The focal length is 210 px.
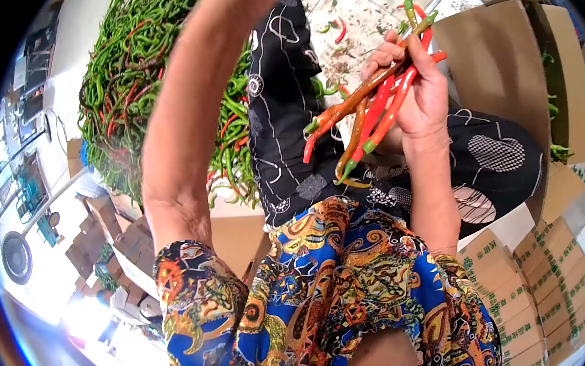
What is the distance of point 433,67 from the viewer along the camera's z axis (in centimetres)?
16.0

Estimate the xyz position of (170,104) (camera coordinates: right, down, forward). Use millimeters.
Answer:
(-108, -69, 155)

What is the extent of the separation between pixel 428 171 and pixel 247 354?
0.28m

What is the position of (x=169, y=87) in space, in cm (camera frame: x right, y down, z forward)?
(-10.7, -8.2, 14.6)

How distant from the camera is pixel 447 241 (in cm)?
25.1

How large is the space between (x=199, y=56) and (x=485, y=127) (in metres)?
0.34

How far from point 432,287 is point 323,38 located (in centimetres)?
58.7

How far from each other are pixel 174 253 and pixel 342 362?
0.602 feet

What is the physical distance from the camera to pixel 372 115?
0.716 ft

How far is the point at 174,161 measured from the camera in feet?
0.60

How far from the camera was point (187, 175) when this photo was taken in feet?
0.65

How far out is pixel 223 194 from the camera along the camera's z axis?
0.83 meters

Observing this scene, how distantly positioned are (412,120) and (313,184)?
0.21 m

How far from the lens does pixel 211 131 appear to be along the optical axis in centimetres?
20.6

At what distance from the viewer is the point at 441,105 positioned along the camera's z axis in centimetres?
18.0

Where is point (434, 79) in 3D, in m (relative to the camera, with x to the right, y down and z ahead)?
(0.146, -0.112, 0.167)

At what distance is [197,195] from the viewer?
0.23 m
